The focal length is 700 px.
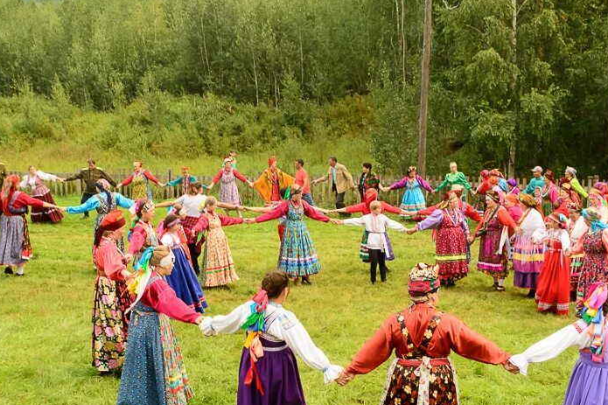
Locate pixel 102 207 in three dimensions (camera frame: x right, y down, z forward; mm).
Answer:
(-3703, 102, 12885)

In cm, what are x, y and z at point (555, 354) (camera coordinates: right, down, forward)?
(194, 118, 538)

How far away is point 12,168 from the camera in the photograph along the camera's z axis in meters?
32.1

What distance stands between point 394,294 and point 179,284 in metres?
3.89

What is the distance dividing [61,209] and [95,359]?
15.6 feet

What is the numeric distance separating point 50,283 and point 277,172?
9678 mm

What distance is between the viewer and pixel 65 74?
139 feet

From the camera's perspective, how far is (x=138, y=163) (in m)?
17.8

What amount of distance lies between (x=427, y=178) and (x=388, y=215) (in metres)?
3.37

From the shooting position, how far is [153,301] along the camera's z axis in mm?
6547

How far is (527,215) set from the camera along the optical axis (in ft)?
38.4

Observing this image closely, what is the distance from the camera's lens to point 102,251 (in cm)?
769

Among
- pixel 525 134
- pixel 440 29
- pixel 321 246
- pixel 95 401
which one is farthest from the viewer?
pixel 440 29

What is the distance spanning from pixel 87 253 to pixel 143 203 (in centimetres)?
705

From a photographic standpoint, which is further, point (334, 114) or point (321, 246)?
point (334, 114)

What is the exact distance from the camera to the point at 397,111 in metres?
24.0

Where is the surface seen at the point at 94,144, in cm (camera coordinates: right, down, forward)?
(-1051, -288, 3534)

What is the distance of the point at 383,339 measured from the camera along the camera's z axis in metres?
5.40

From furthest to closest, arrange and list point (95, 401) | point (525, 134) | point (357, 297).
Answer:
point (525, 134), point (357, 297), point (95, 401)

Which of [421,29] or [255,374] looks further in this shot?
[421,29]

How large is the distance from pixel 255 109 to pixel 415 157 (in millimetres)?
15521

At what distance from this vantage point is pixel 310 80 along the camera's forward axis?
3867cm

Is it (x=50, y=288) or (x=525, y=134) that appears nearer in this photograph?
(x=50, y=288)
